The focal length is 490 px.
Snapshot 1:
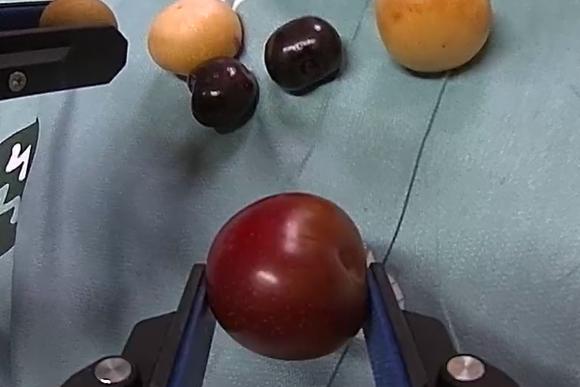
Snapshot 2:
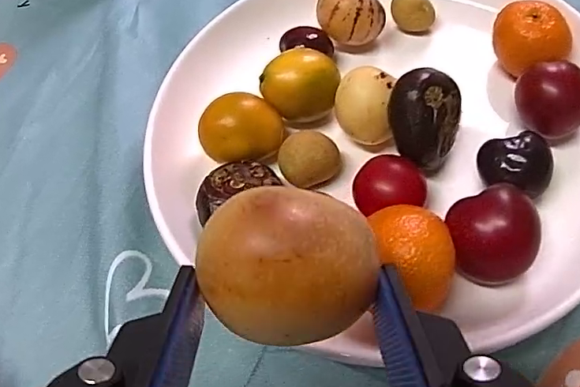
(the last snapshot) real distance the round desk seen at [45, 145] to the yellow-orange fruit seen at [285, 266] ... 10.5 inches
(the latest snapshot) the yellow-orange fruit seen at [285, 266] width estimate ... 1.6 inches
